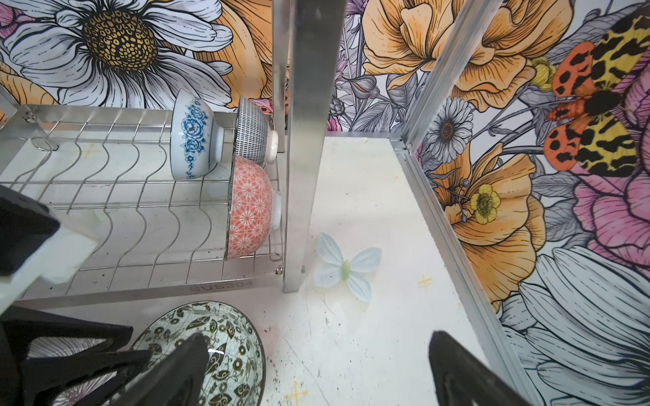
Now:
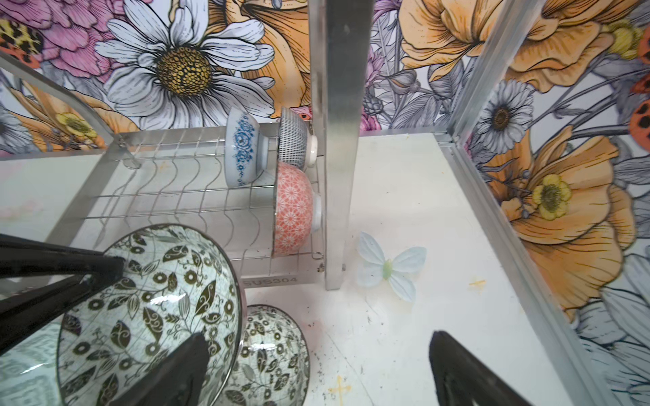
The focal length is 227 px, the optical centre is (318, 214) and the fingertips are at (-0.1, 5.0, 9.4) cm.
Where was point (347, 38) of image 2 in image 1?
[318, 24]
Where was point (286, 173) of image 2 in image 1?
[243, 169]
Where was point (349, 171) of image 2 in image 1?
[313, 170]
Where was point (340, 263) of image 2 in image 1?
[300, 265]
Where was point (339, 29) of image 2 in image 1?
[309, 12]
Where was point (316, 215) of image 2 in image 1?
[276, 214]
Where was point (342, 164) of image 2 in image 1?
[305, 163]
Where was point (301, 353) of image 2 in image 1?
[257, 359]
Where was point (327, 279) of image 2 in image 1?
[285, 282]
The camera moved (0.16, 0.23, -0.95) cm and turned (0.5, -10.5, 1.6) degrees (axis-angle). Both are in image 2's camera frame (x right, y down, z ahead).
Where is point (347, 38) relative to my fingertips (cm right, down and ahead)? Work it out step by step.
Same point in image 1: (318, 24)
Lens distortion: small
Without the rotation = (318, 24) rotated by (-0.5, 10.5, -1.6) degrees = (355, 24)
Disparity in y = 24 - 38 = -14 px
Pixels from centre = 24 - 214 = -190 px
Depth = (focal length · move down - pixels from centre · move ahead) / disparity = (227 · 0.23 - (-190) · (-0.95)) / (-14) = (52.21 - 180.5) / (-14) = -128.29 / (-14) = 9.2 cm
Right of the camera ≈ 1.2 cm
Down from the camera ≈ -6.7 cm
Offset = (right, down, depth) - fingertips = (1.2, -6.7, 9.2) - (-0.1, 5.0, 9.4) = (1.3, -11.7, -0.2) cm
Is that point where the fingertips would close? no
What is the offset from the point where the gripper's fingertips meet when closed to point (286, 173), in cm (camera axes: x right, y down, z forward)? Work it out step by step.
Same point in image 1: (243, 169)
Lens distortion: small
Without the rotation = (243, 169) rotated by (-0.5, 10.5, -1.6) degrees = (286, 174)
Disparity in y = 174 - 173 = 1 px, too small to triangulate
Depth by eye ≈ 25.3 cm
Right of the camera ≈ -3.6 cm
Down from the camera ≈ -4.3 cm
Offset = (right, down, depth) - fingertips = (-3.6, -4.3, 25.3) - (-0.1, 5.0, 9.4) = (-3.5, -9.3, 15.9) cm
Is that point where the fingertips would close? no
